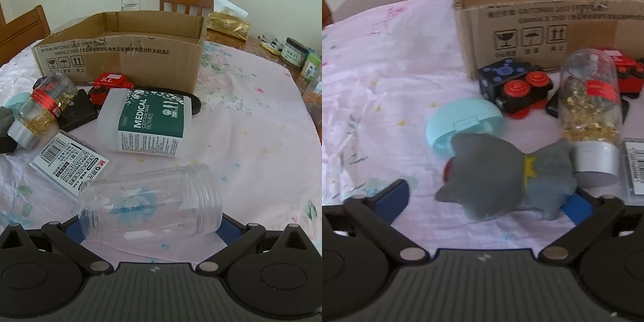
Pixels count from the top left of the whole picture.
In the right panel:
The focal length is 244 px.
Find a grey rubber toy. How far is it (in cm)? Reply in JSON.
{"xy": [503, 179], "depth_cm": 12.6}
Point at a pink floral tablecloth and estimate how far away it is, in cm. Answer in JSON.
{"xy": [340, 88], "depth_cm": 24.7}
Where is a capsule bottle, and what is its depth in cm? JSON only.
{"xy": [591, 117], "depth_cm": 14.1}
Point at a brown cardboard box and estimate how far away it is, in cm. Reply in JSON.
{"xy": [552, 36], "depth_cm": 20.4}
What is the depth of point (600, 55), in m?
0.160
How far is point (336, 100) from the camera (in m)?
0.234
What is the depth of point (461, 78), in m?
0.239
